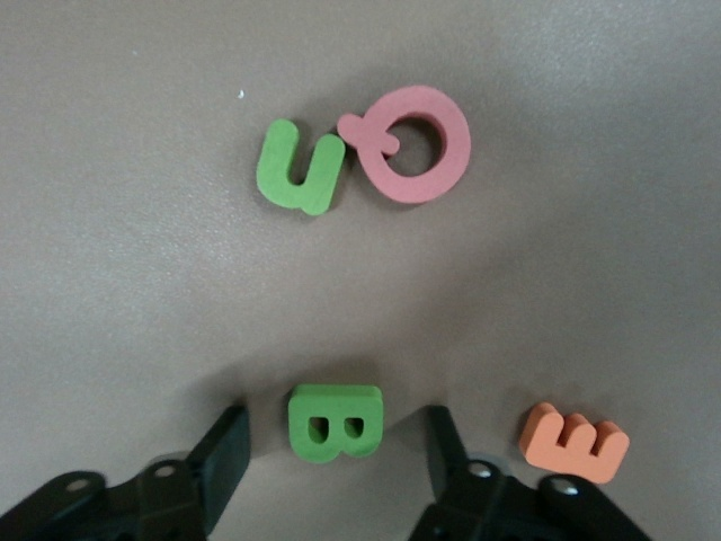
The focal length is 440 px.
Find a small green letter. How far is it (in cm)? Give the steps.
Pixel: (334, 419)
Edge pixels: (288, 423), (382, 423)
Size in the image = 382 - 288 = 94 px
Actual size ~ 3.1 cm
Distance from the camera = focal length * actual size / size in the image = 440 * 3.1 / 94 = 14.5 cm
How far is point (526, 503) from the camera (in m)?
0.106
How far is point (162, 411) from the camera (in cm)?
15.1
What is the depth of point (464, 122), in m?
0.124
